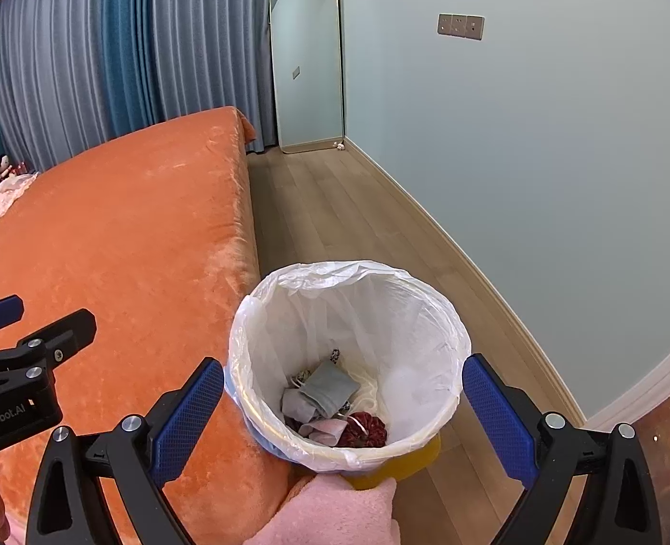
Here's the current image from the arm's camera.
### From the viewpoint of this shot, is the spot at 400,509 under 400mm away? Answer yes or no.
no

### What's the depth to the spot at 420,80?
about 107.0cm

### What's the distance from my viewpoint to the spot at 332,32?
about 160.7cm

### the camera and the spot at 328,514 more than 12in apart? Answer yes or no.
no

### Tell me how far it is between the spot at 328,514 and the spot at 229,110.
about 159.8cm

